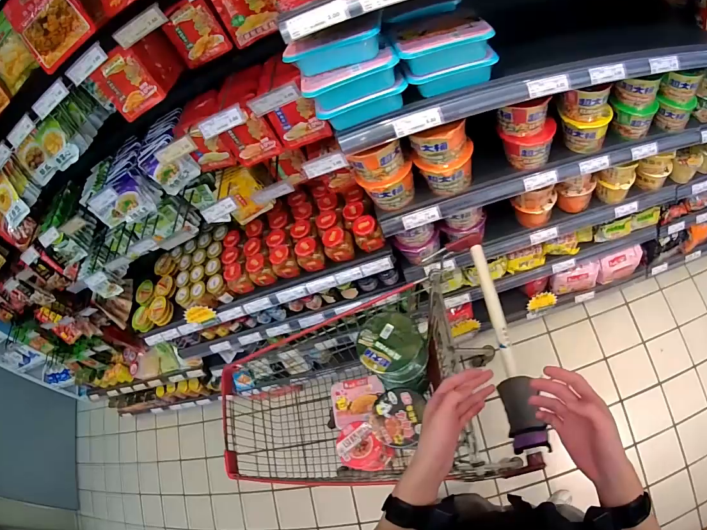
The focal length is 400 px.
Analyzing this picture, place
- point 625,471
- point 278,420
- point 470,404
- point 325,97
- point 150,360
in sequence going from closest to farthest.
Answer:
point 625,471, point 470,404, point 325,97, point 278,420, point 150,360

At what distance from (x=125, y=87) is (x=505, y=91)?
0.80 meters

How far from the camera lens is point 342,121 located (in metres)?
0.75

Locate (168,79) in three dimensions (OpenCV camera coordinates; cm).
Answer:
(-43.0, -41.5, 75.6)

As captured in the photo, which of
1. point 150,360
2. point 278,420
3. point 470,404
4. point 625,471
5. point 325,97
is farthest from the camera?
point 150,360

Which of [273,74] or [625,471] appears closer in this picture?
[625,471]

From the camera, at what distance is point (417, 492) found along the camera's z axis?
1.467 ft

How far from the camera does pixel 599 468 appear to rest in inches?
14.31

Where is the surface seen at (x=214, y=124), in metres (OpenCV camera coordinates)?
(-0.287, -0.281, 0.735)

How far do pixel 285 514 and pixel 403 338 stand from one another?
1.30 metres

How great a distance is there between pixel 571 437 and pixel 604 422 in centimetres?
6.4

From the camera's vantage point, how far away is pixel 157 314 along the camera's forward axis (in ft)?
4.30

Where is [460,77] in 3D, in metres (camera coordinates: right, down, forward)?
(0.197, -0.364, 0.685)

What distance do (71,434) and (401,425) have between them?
9.257 ft

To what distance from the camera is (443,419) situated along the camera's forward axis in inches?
18.30

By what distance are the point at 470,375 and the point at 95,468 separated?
9.024 feet

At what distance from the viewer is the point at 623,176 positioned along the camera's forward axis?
981 mm

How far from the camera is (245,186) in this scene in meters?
1.06

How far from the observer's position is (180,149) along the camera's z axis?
0.76m

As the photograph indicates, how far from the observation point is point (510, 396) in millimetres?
653

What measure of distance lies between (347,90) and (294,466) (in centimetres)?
116.7

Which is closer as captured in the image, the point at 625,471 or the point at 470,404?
the point at 625,471
